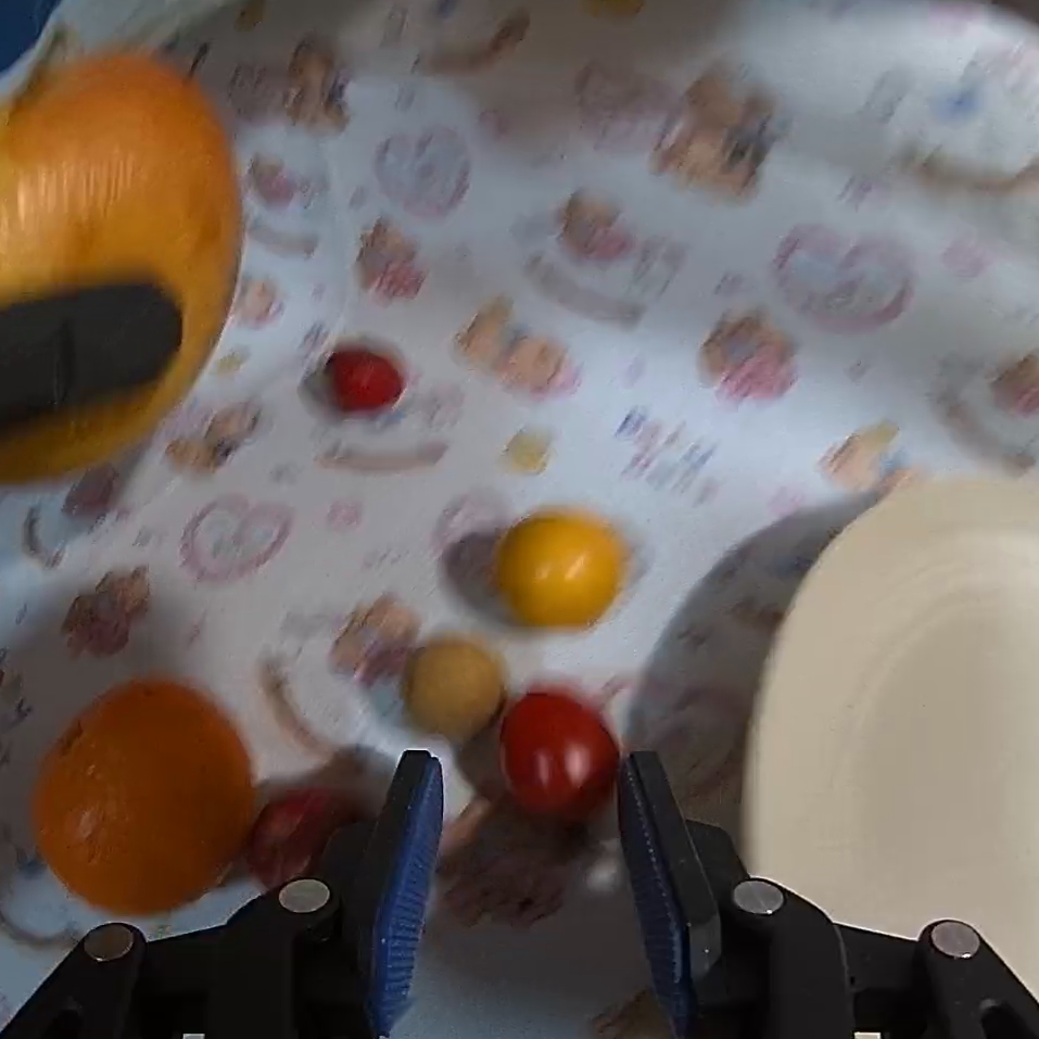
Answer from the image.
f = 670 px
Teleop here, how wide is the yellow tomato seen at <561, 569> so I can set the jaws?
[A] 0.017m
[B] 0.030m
B
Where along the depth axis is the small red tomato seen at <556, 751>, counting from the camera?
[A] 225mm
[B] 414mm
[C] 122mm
C
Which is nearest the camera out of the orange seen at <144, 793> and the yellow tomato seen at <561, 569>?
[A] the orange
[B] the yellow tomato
A
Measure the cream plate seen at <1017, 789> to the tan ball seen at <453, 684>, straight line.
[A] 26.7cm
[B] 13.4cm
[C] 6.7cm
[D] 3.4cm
B
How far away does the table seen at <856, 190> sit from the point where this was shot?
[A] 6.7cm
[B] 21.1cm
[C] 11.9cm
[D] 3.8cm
C
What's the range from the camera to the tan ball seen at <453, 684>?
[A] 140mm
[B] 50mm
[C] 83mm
A
